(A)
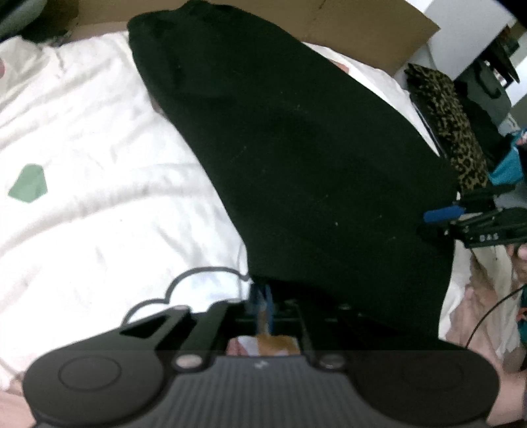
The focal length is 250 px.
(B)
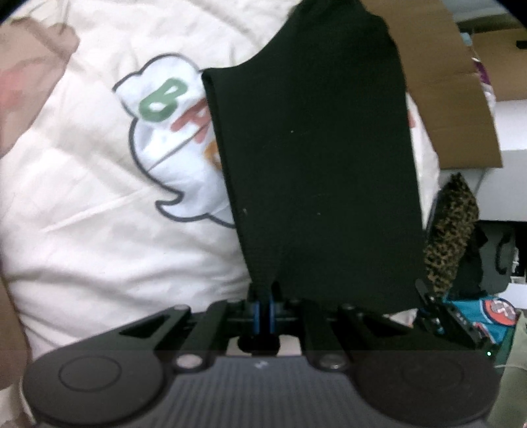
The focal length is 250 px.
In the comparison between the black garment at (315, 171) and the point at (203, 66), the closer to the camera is the point at (203, 66).
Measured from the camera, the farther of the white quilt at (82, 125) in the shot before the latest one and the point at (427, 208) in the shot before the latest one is the point at (427, 208) in the shot before the latest one.
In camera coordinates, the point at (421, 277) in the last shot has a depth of twenty-nine centimetres.
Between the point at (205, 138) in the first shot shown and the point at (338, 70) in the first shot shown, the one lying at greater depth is the point at (338, 70) in the first shot shown.
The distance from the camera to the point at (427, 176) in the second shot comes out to forty centimetres.
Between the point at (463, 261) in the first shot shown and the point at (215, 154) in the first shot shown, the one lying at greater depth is the point at (463, 261) in the first shot shown.
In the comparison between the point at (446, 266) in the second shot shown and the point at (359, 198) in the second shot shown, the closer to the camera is the point at (359, 198) in the second shot shown.
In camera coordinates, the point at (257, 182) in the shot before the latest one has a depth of twenty centimetres.
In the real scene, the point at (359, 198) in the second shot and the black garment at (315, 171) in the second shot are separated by six centimetres, point to point.
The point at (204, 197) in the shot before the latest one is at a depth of eighteen centimetres.
